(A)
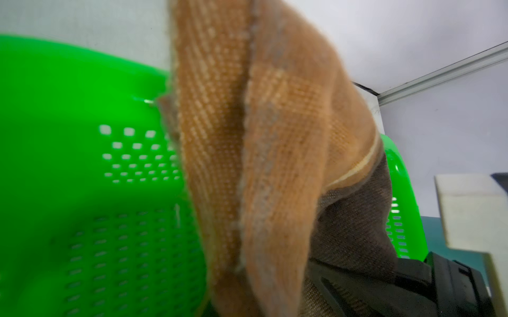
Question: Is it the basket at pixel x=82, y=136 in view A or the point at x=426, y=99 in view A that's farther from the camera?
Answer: the point at x=426, y=99 in view A

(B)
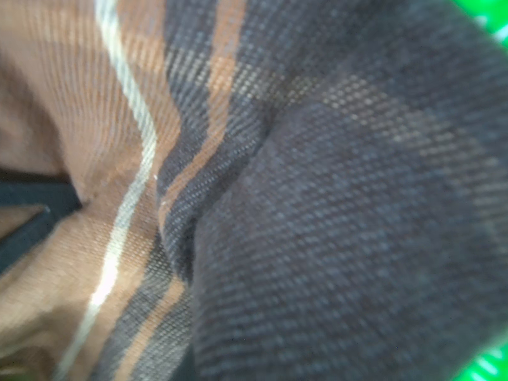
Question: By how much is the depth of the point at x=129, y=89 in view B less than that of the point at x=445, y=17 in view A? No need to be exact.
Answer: 0.21 m

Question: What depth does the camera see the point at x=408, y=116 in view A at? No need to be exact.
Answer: 0.49 m

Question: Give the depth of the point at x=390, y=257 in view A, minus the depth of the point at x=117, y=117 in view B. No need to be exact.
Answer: 0.07 m

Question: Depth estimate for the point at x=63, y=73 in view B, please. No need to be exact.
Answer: 0.06 m

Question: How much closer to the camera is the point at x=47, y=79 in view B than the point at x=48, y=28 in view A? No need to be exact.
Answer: 0.06 m

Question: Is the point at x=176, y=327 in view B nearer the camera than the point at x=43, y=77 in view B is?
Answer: no

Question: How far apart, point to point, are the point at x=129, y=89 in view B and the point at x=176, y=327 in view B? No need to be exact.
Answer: 0.10 m

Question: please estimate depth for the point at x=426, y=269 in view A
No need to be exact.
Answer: 0.14 m

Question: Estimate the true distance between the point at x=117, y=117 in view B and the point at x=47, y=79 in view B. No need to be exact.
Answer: 0.02 m

